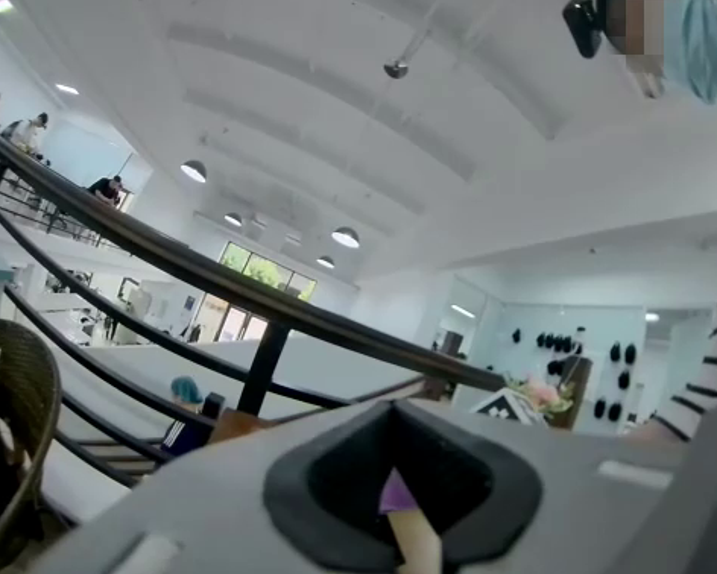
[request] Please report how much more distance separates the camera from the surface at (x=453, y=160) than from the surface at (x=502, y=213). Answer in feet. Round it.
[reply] 3 feet.
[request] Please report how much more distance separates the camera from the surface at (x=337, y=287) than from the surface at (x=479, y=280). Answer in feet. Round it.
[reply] 6 feet.
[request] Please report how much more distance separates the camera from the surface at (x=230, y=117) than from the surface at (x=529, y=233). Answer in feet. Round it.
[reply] 6 feet.
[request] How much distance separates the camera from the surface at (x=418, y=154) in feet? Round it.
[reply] 12 feet.
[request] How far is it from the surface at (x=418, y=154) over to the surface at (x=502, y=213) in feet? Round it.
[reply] 6 feet.
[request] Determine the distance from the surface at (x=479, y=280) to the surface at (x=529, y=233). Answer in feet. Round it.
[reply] 8 feet.
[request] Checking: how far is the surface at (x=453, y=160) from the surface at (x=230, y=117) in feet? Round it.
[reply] 15 feet.
